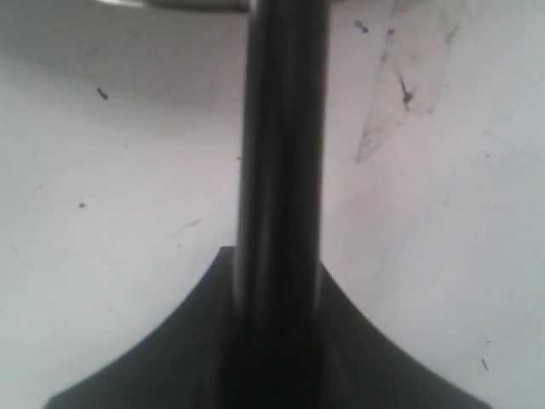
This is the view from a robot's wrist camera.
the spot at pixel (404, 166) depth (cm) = 12
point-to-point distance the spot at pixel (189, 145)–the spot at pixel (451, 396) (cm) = 8
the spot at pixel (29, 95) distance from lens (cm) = 10
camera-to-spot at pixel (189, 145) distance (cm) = 11
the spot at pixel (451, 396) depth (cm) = 6
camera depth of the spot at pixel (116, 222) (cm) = 12
